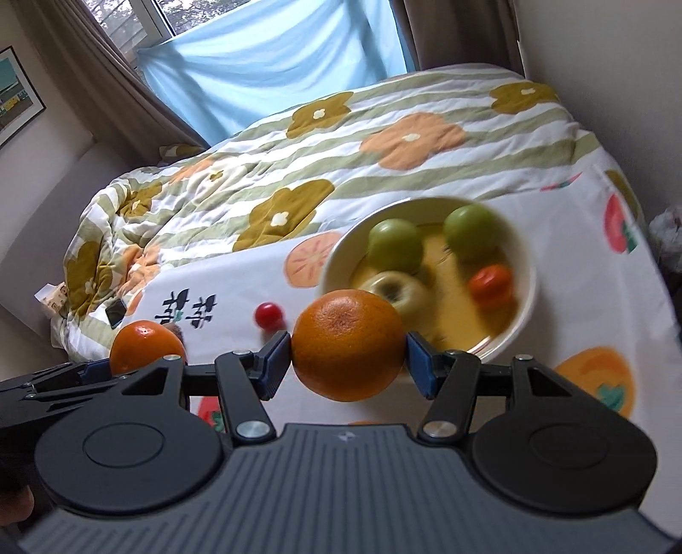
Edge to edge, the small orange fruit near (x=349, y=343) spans 47 millimetres.
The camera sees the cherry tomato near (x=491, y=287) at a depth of 237 millimetres.
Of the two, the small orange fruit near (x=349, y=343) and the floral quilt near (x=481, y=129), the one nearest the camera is the small orange fruit.
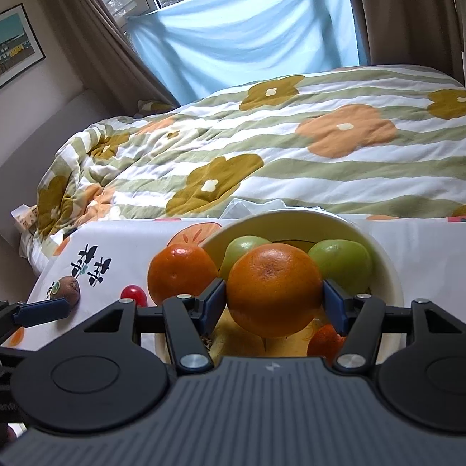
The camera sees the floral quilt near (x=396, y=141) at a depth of 615 millimetres.
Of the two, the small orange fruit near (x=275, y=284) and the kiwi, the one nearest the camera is the small orange fruit.
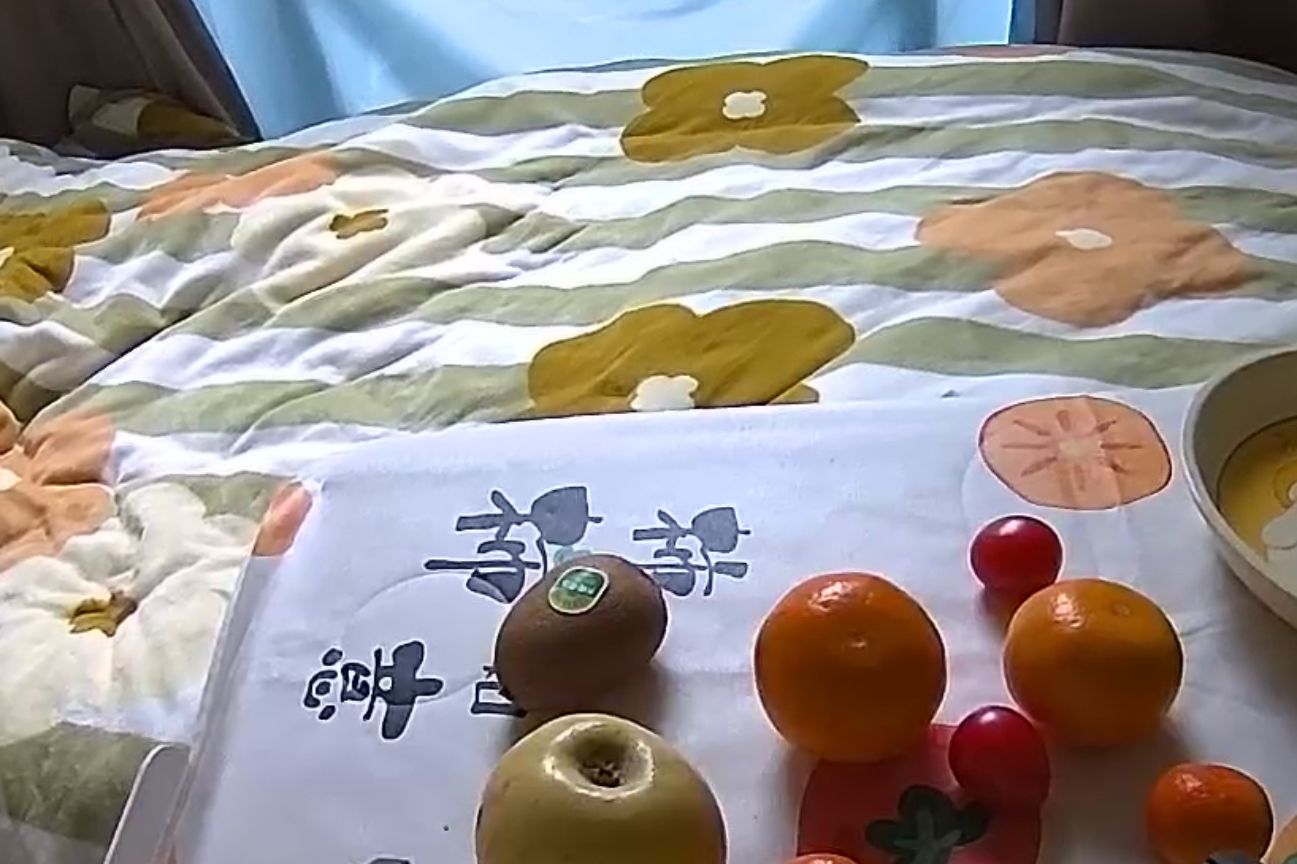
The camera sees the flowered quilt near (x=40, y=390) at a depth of 962 millimetres.
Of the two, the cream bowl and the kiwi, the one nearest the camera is the kiwi.
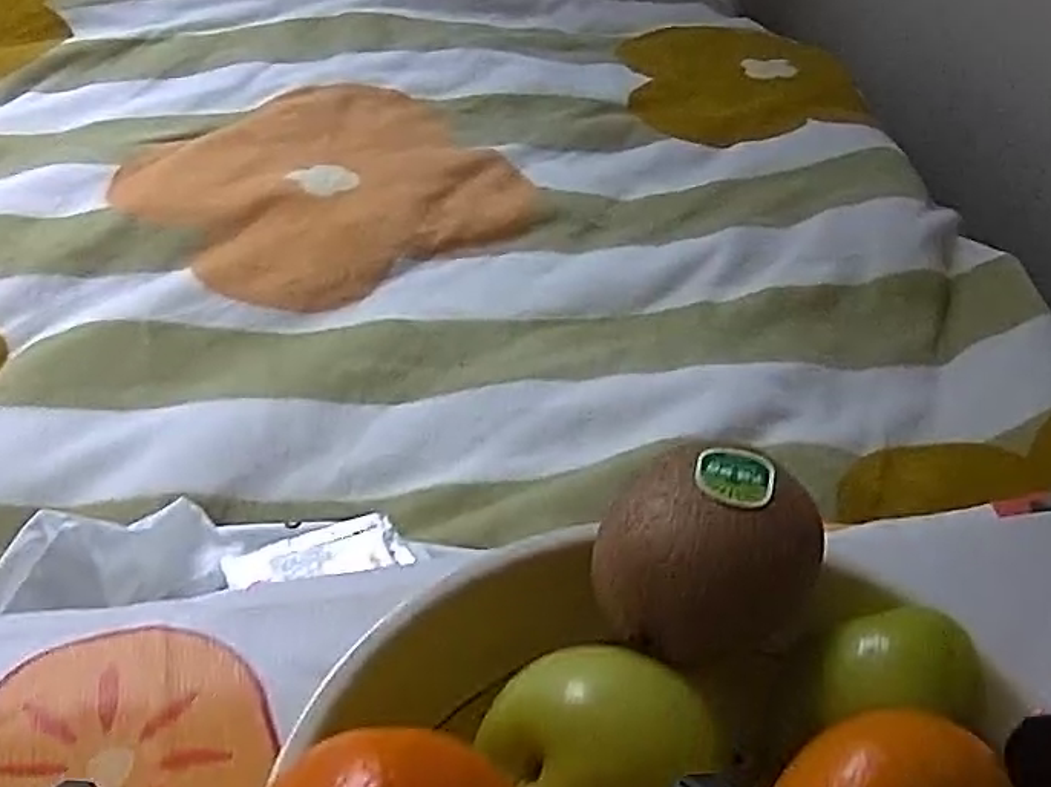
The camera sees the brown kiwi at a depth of 239 millimetres.
